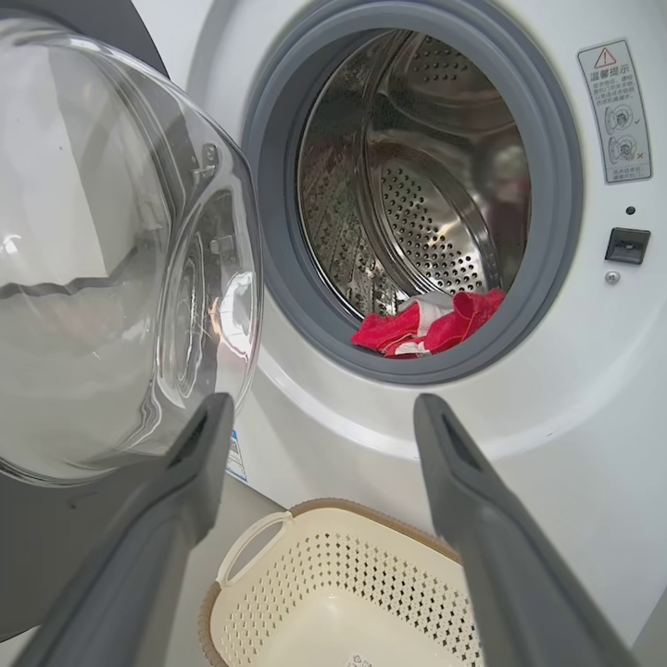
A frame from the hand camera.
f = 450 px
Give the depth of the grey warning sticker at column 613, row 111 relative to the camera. 271 mm
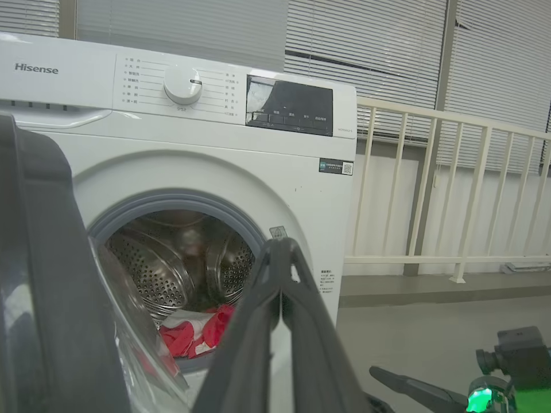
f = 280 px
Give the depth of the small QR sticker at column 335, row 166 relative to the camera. 491 mm
